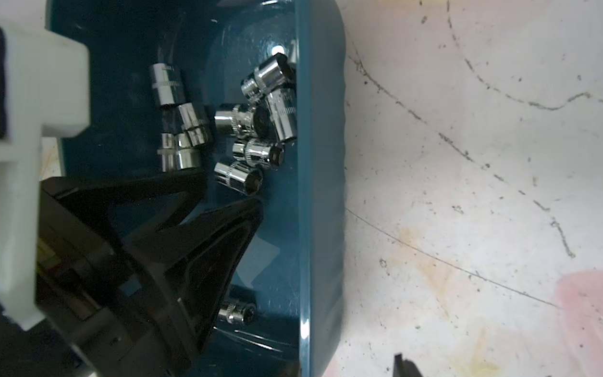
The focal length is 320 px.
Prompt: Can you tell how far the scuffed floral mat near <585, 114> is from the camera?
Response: Maybe 12.6 centimetres.

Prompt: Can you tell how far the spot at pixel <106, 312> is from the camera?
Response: Maybe 12.1 centimetres.

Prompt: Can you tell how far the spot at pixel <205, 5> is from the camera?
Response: Maybe 21.3 centimetres.

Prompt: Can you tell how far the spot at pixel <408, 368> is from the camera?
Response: Maybe 8.3 centimetres.

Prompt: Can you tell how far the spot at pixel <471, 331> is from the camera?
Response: Maybe 16.1 centimetres.

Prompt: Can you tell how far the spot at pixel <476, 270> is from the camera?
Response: Maybe 15.6 centimetres.

